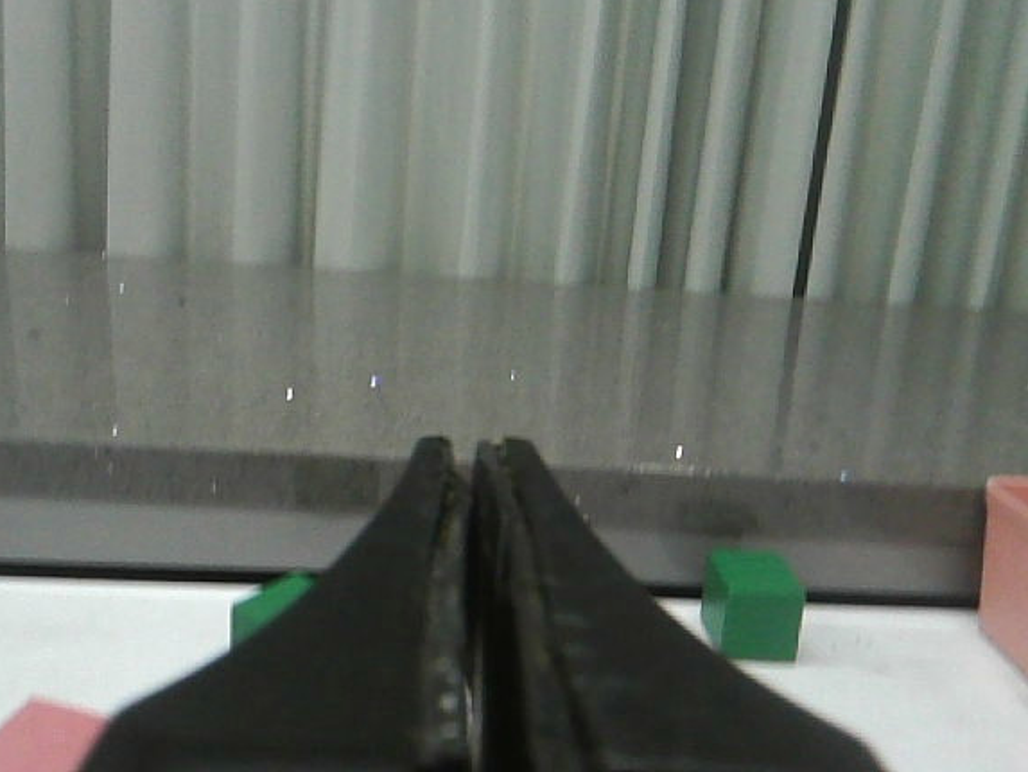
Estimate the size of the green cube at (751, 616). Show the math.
True size ≈ 6.6 cm
Edge pixels: (748, 657), (757, 551)
Apparent size = sqrt((757 - 748)^2 + (657 - 551)^2) = 106 px
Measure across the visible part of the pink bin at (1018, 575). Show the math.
True size ≈ 11.9 cm
Edge pixels: (1018, 476), (1018, 665)
Apparent size = 665 - 476 = 189 px
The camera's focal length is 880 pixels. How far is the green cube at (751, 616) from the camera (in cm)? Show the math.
Depth = focal length * true size / apparent size = 880 * 6.6 / 106 = 54.8 cm
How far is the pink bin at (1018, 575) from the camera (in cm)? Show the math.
Depth = focal length * true size / apparent size = 880 * 11.9 / 189 = 55.4 cm
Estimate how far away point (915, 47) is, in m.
1.174
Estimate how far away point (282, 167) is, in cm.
120.1
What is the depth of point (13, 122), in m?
1.135
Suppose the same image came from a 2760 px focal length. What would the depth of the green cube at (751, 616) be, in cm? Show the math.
Depth = focal length * true size / apparent size = 2760 * 6.6 / 106 = 171.8 cm
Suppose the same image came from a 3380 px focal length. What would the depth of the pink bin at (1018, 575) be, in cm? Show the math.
Depth = focal length * true size / apparent size = 3380 * 11.9 / 189 = 212.8 cm
